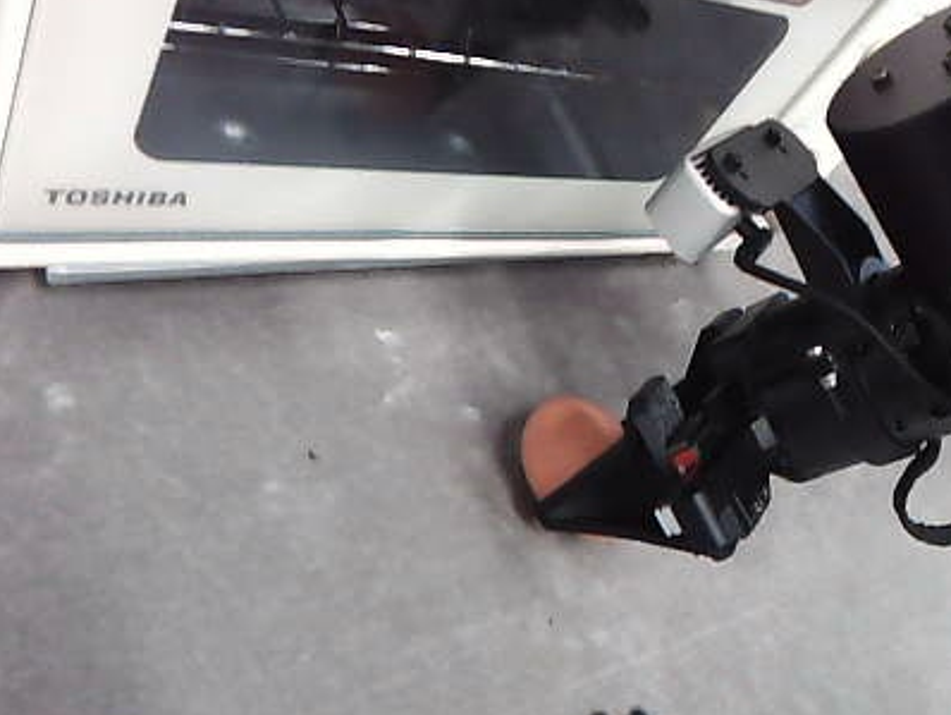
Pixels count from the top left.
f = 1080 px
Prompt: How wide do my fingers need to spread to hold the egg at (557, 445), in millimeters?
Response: ~39 millimeters

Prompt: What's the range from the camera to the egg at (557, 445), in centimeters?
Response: ~40.7 centimeters

